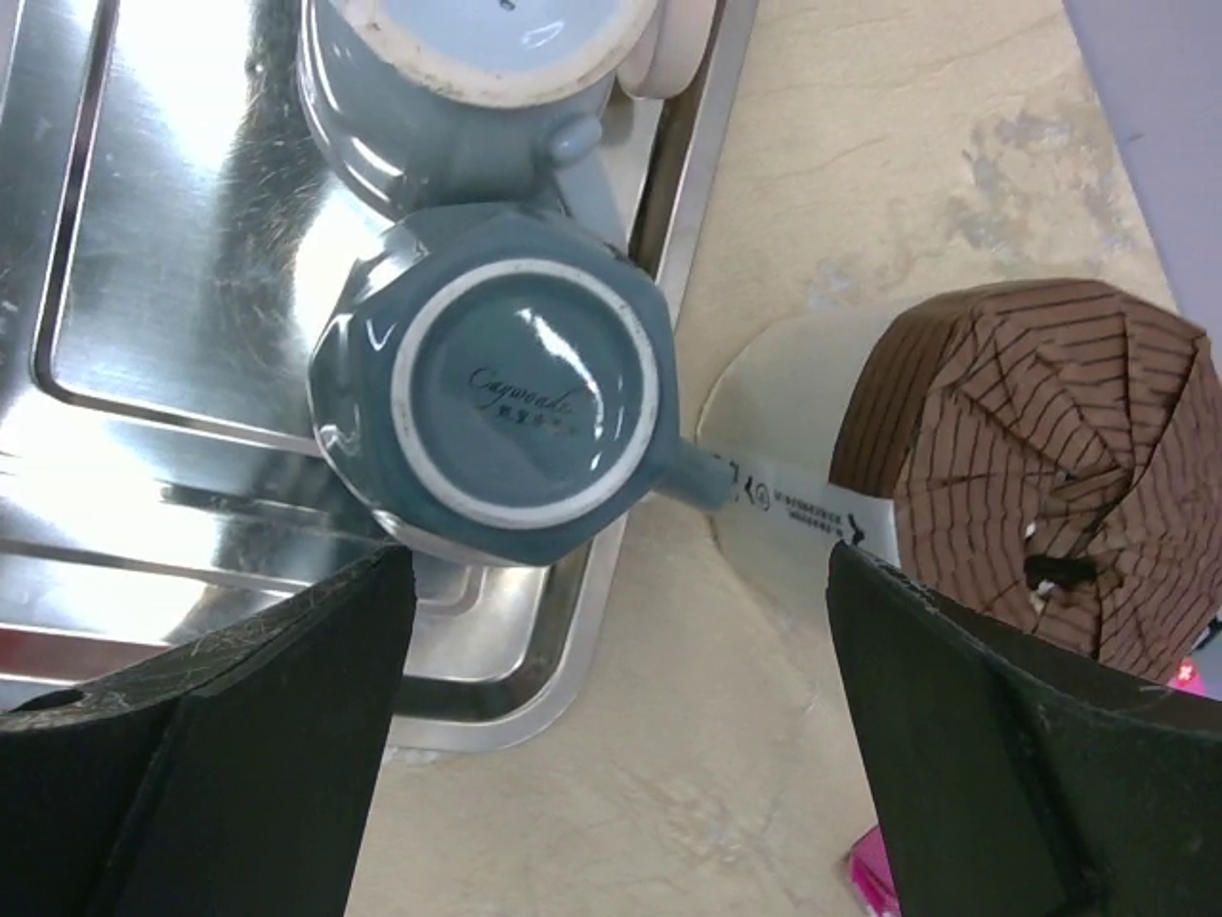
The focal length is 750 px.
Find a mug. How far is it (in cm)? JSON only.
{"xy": [493, 386], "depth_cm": 13.0}
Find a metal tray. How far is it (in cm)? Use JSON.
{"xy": [180, 230], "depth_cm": 20.7}
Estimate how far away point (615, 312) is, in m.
0.132
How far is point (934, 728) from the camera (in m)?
0.097
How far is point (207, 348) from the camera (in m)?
0.213
